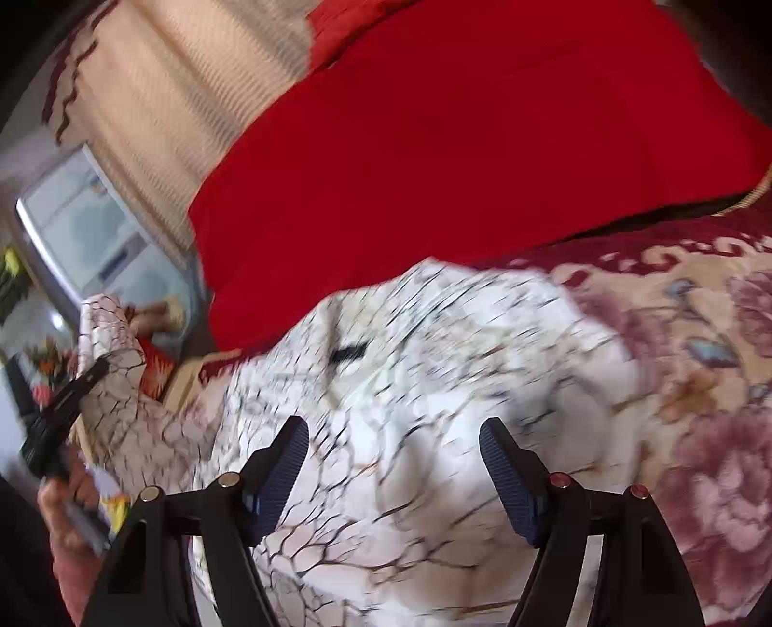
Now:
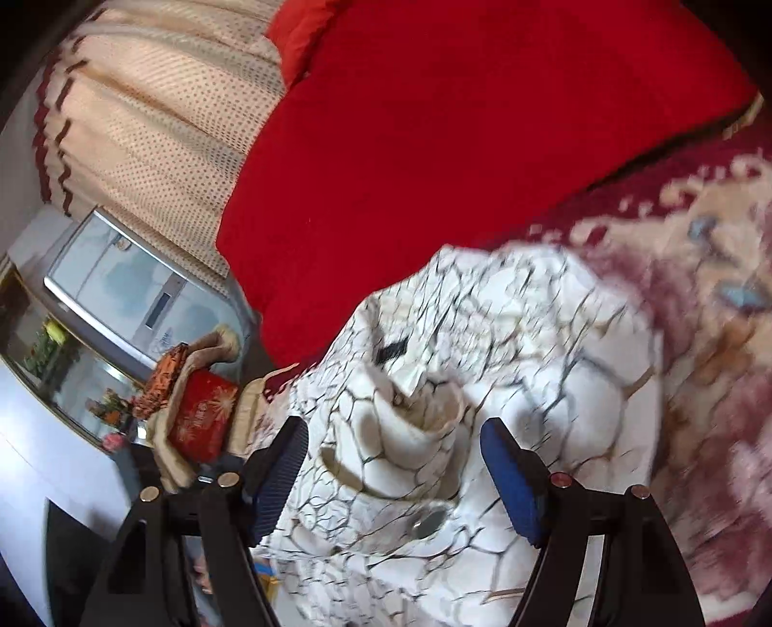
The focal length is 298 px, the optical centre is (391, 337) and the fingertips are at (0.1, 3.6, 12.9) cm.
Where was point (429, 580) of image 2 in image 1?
[381, 594]
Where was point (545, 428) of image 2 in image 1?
[531, 439]
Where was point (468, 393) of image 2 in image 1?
[440, 400]
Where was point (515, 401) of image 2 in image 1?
[499, 410]
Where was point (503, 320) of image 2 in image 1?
[488, 334]
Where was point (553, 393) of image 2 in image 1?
[539, 407]
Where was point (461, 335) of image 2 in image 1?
[437, 344]
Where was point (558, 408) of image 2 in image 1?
[544, 421]
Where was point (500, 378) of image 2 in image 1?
[480, 388]
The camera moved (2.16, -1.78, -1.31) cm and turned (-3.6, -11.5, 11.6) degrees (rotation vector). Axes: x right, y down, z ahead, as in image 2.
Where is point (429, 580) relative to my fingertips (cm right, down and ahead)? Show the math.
In image 1: (381, 594)
Lens distortion: large, but it has little effect on this depth
Without the rotation = (381, 594) rotated by (3.6, 11.5, -11.6) degrees = (489, 561)
Parallax in x = 489 − 429 = 60 px
Pixels from centre = 489 − 391 = 98 px
Depth = (focal length × move right − pixels from centre × move ahead) / parallax = (298 × 2.16 − 98 × (-1.31)) / 60 = (643.68 − (-128.38)) / 60 = 772.06 / 60 = 12.9 cm
Right of the camera ≈ 2.2 cm
Down from the camera ≈ 14.1 cm
Offset = (right, down, depth) − fingertips = (2.2, 14.1, 12.9) − (0.1, 3.6, 12.9) = (2.1, 10.5, 0.0) cm
Is that point where the fingertips would close? no
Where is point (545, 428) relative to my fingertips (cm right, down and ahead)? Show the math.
In image 1: (531, 439)
Lens distortion: large, but it has little effect on this depth
Without the rotation = (531, 439) rotated by (3.6, 11.5, -11.6) degrees = (628, 391)
Parallax in x = 628 − 545 = 83 px
Pixels from centre = 628 − 391 = 237 px
Depth = (focal length × move right − pixels from centre × move ahead) / parallax = (298 × 2.16 − 237 × (-1.31)) / 83 = (643.68 − (-310.47)) / 83 = 954.15 / 83 = 11.5 cm
Right of the camera ≈ 6.8 cm
Down from the camera ≈ 4.0 cm
Offset = (right, down, depth) − fingertips = (6.8, 4.0, 11.5) − (0.1, 3.6, 12.9) = (6.7, 0.4, -1.4) cm
Is that point where the fingertips would close? no
